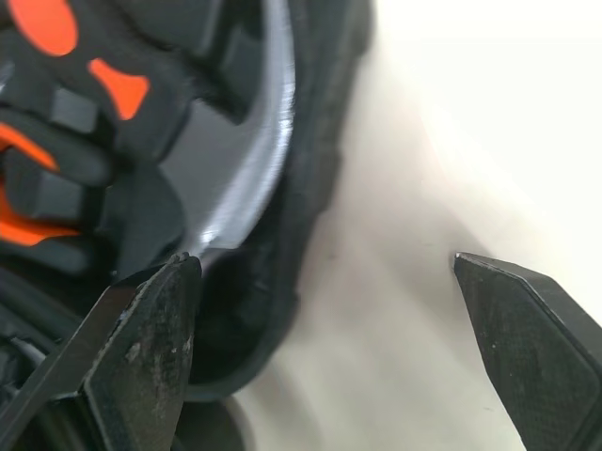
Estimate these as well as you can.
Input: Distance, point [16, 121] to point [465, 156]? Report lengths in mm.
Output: 150 mm
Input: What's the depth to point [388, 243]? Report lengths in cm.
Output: 10.9 cm
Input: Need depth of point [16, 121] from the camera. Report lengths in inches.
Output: 5.1 in
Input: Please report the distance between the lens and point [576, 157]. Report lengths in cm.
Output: 8.9 cm
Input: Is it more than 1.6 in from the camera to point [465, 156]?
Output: Yes
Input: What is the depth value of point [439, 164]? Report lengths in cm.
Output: 10.2 cm
